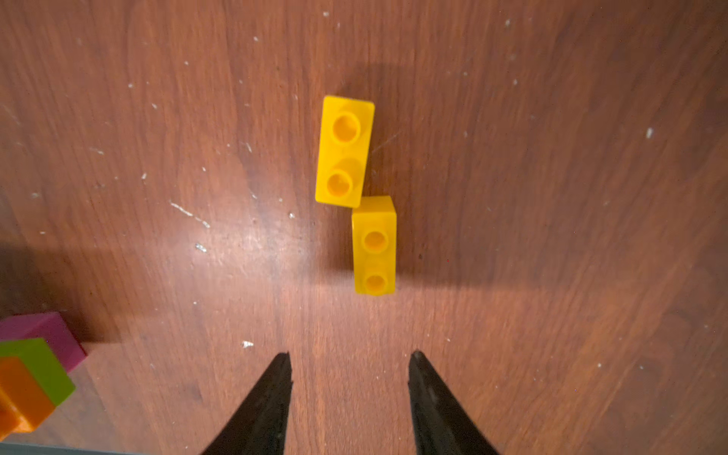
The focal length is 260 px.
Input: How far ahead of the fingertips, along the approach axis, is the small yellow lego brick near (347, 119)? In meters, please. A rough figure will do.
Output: 0.02
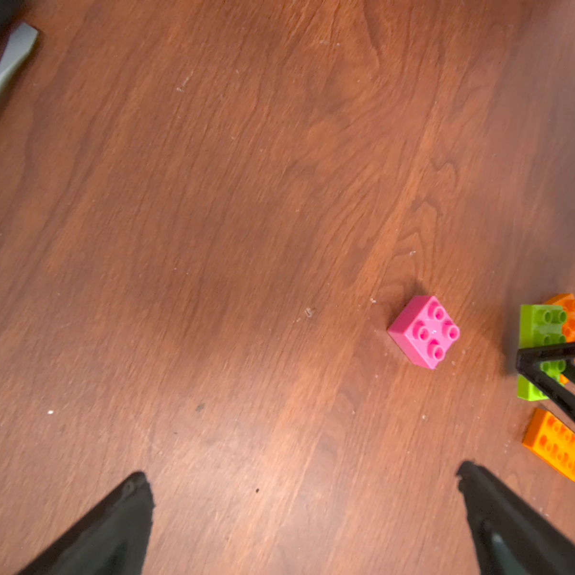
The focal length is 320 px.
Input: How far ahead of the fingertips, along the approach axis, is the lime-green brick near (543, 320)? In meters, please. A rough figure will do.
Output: 0.15
